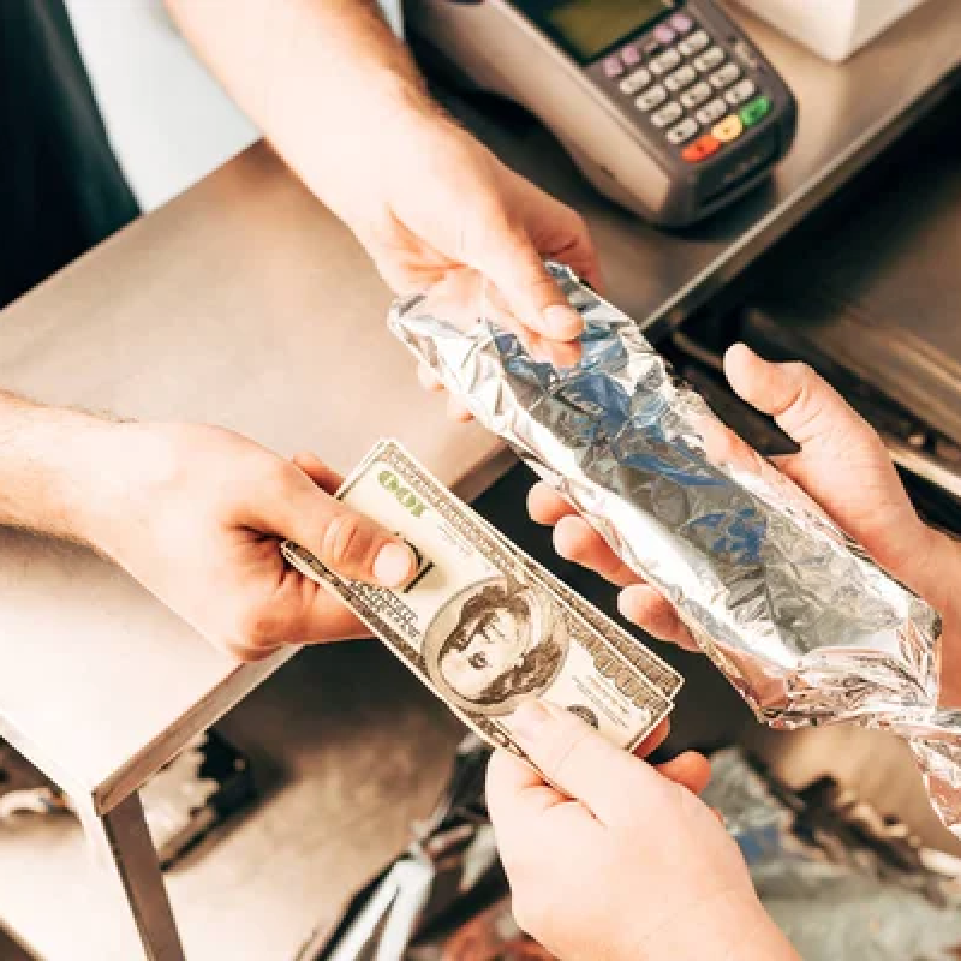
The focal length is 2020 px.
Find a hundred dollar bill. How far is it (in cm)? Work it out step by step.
Location: (491, 613)
Opposite edges: (337, 493), (645, 733)
Size in pixels = sqrt((645 - 337)^2 + (733 - 493)^2) = 390 px
Actual size: about 15.2 cm
Depth = focal length * actual size / size in pixels = 2020 * 15.2 / 390 = 78.7 cm
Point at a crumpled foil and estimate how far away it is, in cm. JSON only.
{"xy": [712, 529], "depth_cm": 76.3}
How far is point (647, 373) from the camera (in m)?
0.798
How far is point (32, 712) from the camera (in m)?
0.741
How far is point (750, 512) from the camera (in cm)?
77.2
